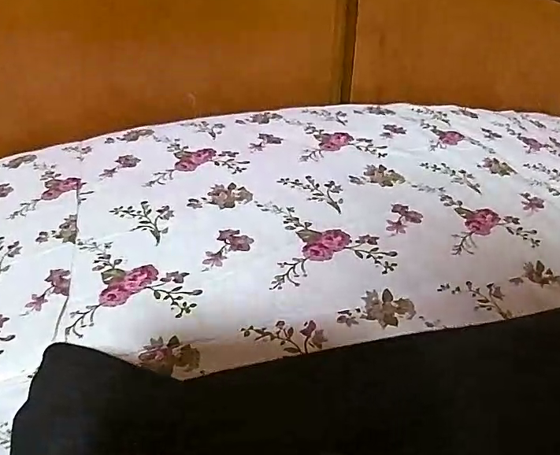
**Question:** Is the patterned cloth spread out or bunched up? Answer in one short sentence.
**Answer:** The patterned cloth is spread out.

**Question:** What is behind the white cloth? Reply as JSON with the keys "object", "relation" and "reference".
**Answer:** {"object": "brown wooden panels", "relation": "behind", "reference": "white cloth"}

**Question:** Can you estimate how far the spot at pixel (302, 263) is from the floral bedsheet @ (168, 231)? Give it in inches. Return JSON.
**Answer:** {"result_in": 2.9}

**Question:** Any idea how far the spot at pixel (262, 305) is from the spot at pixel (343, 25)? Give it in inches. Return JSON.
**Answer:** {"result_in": 11.7}

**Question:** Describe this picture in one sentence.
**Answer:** A white cloth printed with pink and brown flowers and green leaves is spread out in front of brown wooden panels, with a black shape across the bottom of the view.

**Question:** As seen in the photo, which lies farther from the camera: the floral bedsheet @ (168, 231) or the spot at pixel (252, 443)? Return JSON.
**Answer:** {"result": "floral bedsheet @ (168, 231)"}

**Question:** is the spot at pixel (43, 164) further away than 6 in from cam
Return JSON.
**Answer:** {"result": true}

